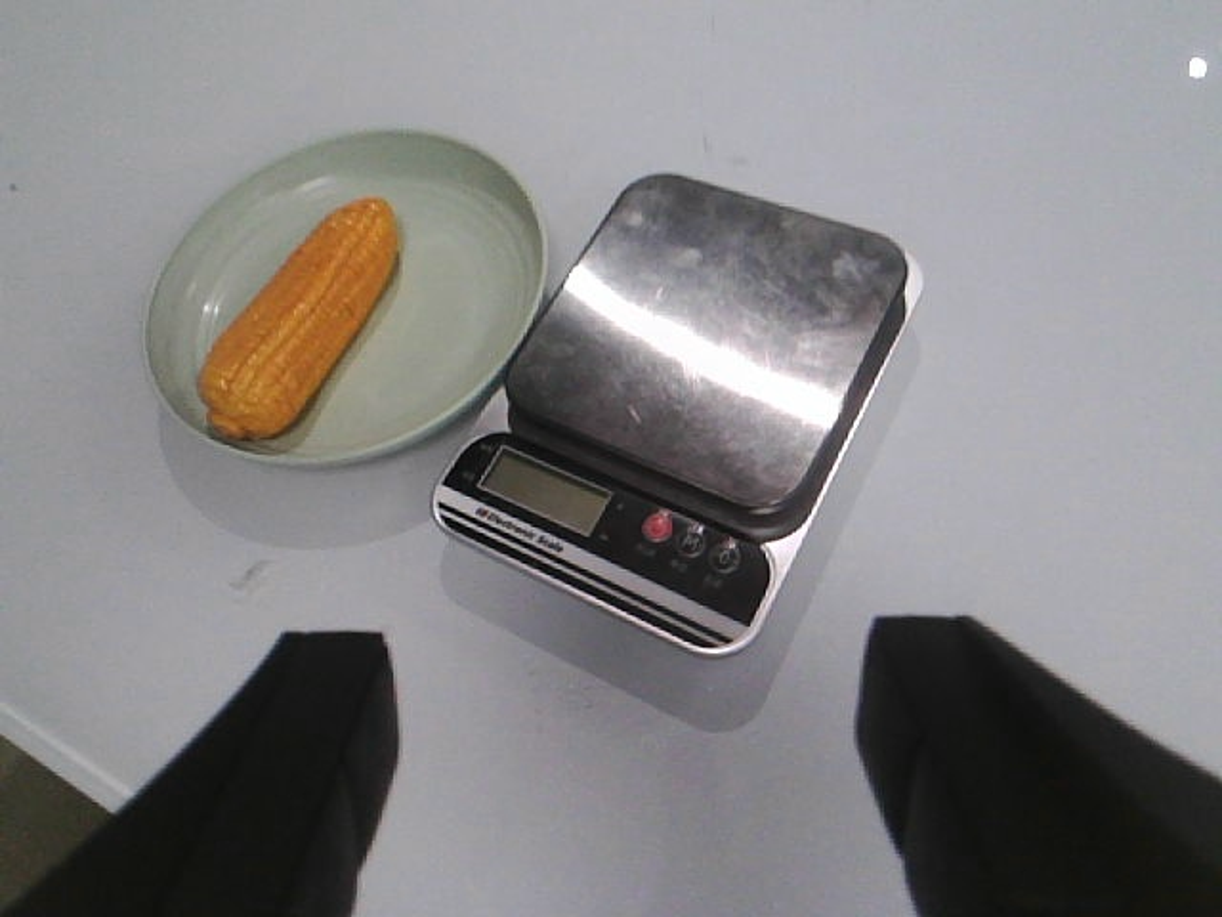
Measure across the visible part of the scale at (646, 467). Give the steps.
Physical size ≈ 13.9 cm
Opposite edges: (537, 323), (834, 467)
Size in the image = √((834 - 537)² + (467 - 323)²) = 330 px
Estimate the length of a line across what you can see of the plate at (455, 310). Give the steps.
Physical size ≈ 19.5 cm
Opposite edges: (175, 415), (520, 186)
Size in the image = √((520 - 175)² + (415 - 186)²) = 414 px
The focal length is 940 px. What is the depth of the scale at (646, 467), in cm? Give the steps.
Distance from the camera = focal length · physical size / size in the image = 940 · 13.9 / 330 = 39.6 cm
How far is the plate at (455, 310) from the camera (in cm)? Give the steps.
Distance from the camera = focal length · physical size / size in the image = 940 · 19.5 / 414 = 44.3 cm
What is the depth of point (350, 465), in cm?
43.0
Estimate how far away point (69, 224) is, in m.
0.54
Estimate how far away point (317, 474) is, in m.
0.43
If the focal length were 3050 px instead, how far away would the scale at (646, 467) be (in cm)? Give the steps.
Distance from the camera = focal length · physical size / size in the image = 3050 · 13.9 / 330 = 128.5 cm
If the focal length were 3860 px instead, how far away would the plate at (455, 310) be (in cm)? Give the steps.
Distance from the camera = focal length · physical size / size in the image = 3860 · 19.5 / 414 = 181.8 cm
